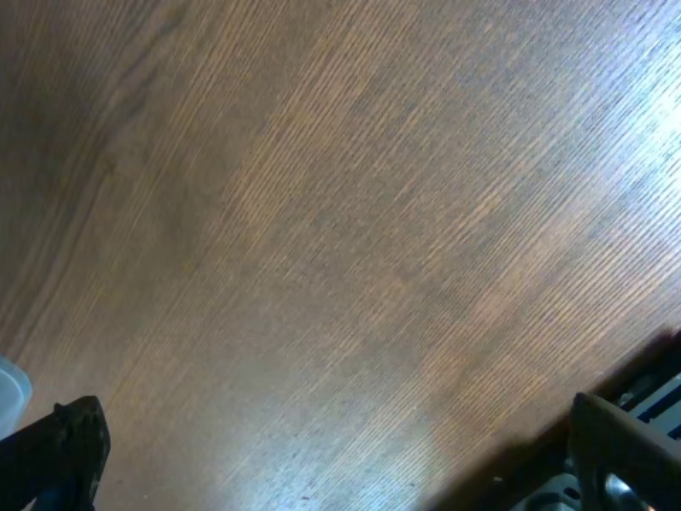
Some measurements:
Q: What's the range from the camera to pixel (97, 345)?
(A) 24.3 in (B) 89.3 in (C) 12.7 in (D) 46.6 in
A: C
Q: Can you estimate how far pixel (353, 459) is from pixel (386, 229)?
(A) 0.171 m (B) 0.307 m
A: A
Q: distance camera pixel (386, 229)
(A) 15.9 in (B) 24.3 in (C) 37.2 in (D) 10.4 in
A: D
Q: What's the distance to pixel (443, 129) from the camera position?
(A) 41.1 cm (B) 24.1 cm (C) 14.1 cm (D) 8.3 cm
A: B
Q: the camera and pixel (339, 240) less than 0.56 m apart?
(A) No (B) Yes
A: B
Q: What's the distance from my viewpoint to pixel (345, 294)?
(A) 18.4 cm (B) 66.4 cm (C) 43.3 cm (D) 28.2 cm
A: D
